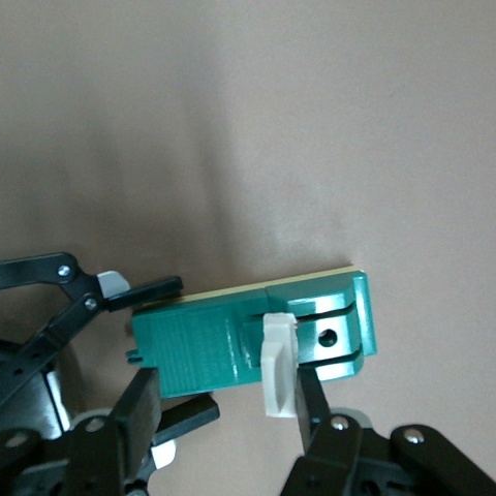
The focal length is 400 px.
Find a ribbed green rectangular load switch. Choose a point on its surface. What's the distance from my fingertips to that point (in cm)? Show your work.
Where the fingertips would meet: at (224, 395), depth ≈ 16.4 cm
Ribbed green rectangular load switch: at (203, 338), depth ≈ 19.8 cm
Forward = object depth - fingertip depth = 19.8 - 16.4 = 3.4 cm
Right of the fingertips ≈ -1.3 cm
Down from the fingertips ≈ -1.6 cm
Total distance = sqrt(forward^2 + right^2 + down^2) = sqrt(3.4^2 + (-1.3)^2 + (-1.6)^2) = 4.0 cm
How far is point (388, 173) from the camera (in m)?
0.23
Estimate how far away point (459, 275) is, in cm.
23.3
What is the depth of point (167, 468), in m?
0.23
